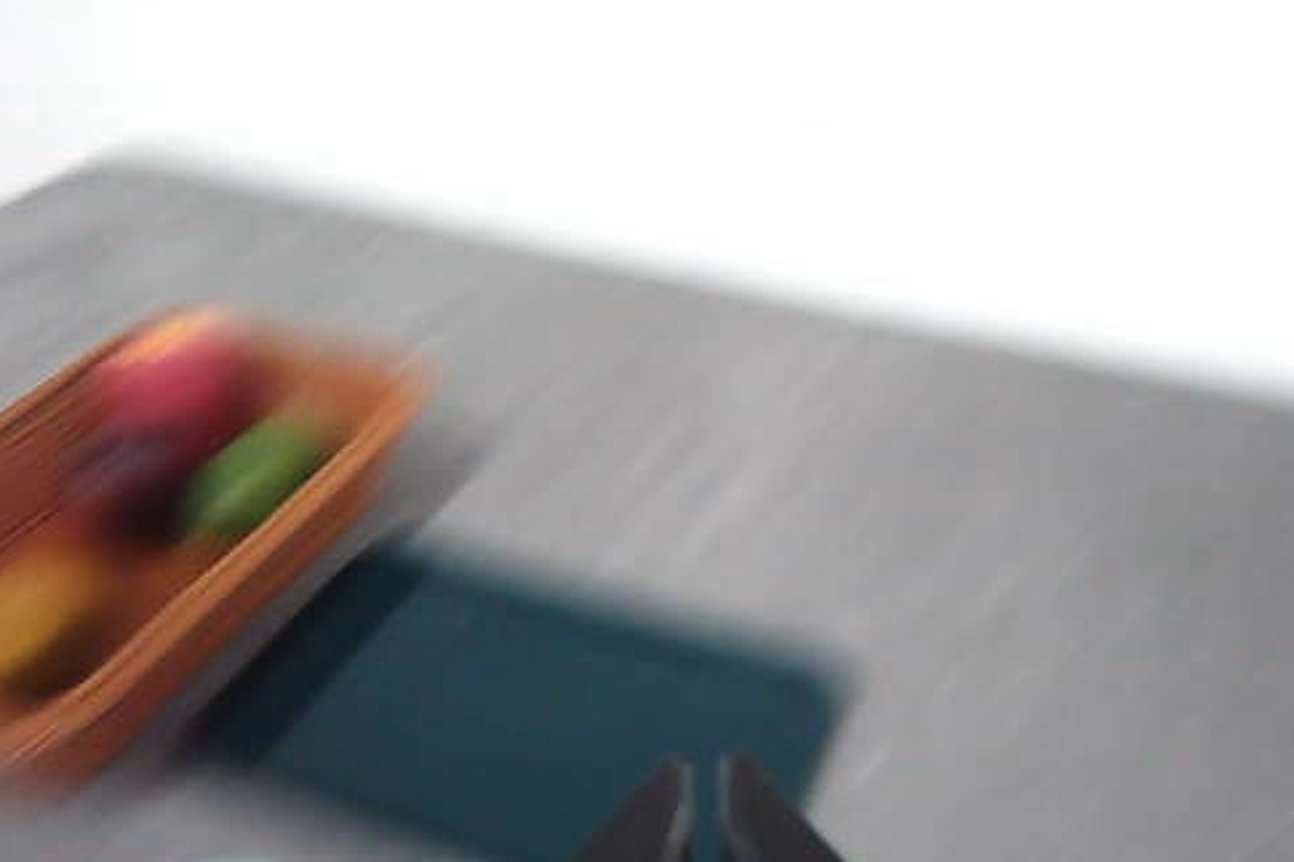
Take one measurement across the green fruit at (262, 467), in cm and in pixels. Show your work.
True size: about 7.8 cm
Endpoints: (188, 530), (309, 429)
Size in the image = sqrt((309 - 188)^2 + (530 - 429)^2) = 158 px
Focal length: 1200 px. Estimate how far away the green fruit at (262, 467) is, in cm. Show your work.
Distance = focal length * true size / size in the image = 1200 * 7.8 / 158 = 59.2 cm
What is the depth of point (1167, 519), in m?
0.689
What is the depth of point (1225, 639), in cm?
61.1
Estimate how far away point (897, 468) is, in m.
0.721
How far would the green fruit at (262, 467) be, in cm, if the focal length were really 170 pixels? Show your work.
Distance = focal length * true size / size in the image = 170 * 7.8 / 158 = 8.4 cm
